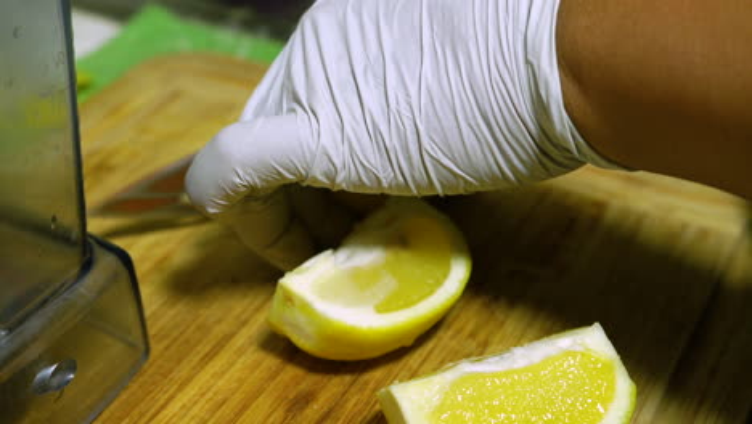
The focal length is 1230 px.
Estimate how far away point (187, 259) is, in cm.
45.4
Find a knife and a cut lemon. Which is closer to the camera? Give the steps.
Knife: pixel (151, 195), depth ≈ 47.4 cm
Cut lemon: pixel (375, 285), depth ≈ 40.2 cm
Comparison: 40.2 < 47.4
Closer to the camera: cut lemon
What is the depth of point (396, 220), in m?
0.42
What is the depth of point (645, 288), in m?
0.43
